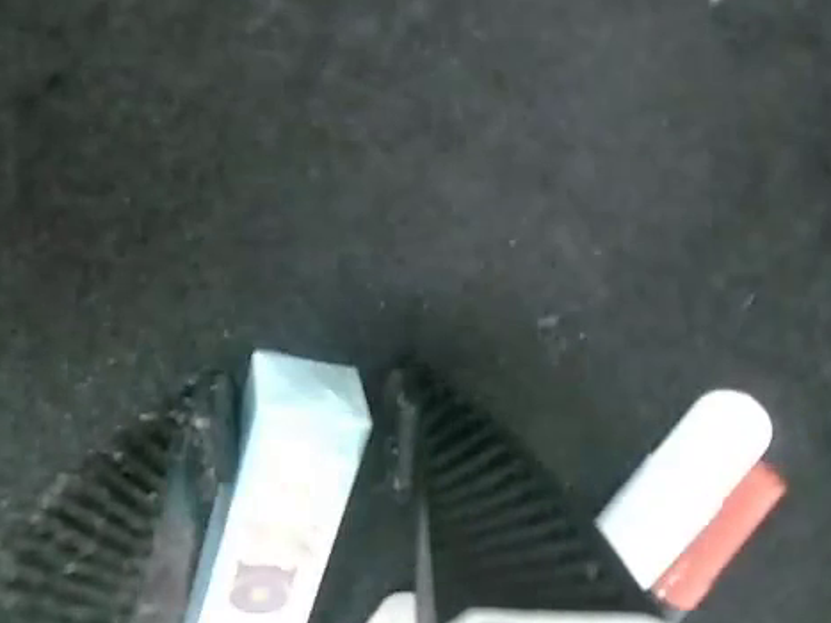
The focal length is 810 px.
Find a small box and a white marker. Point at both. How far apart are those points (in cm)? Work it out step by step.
Small box: pixel (306, 422), depth ≈ 10.9 cm
White marker: pixel (671, 497), depth ≈ 12.3 cm
Offset across the image ≈ 5.7 cm
Depth offset = 12.3 - 10.9 = 1.4 cm
Distance = √(offset across the image² + depth offset²) = √(5.7² + 1.4²) = 5.9 cm
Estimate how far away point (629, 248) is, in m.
0.112
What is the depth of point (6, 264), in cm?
11.1
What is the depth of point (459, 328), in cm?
11.6
